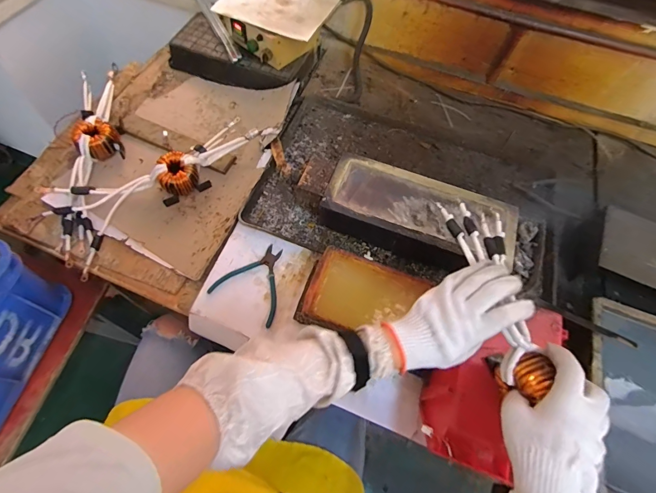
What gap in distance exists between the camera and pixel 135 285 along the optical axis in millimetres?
645

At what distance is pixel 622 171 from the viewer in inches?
34.63

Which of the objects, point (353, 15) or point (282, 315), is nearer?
point (282, 315)

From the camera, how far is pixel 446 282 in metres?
0.449

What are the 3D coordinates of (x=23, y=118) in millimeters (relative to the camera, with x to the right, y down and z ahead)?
(-1221, -514, 1310)

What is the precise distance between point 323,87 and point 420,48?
281 mm

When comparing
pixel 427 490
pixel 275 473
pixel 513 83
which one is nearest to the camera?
pixel 275 473

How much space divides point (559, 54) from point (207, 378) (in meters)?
1.004

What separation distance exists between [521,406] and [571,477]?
0.064 m

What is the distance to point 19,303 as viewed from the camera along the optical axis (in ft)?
1.873

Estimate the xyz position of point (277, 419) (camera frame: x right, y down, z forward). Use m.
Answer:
(-0.050, 0.163, 0.343)

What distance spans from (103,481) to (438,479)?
1281 millimetres

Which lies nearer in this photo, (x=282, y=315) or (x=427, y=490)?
(x=282, y=315)

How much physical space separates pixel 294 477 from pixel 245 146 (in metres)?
0.653

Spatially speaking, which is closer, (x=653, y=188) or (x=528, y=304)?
(x=528, y=304)

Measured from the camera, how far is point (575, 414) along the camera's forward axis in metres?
0.370

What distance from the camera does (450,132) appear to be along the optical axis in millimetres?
852

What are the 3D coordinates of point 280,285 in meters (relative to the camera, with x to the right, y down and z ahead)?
(-0.090, 0.070, 0.646)

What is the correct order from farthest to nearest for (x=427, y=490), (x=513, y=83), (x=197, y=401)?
(x=427, y=490), (x=513, y=83), (x=197, y=401)

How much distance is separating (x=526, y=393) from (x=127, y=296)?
4.236ft

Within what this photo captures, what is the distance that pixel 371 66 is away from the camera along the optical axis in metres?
0.984

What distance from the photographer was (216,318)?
60.8cm

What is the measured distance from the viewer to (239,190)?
0.738m
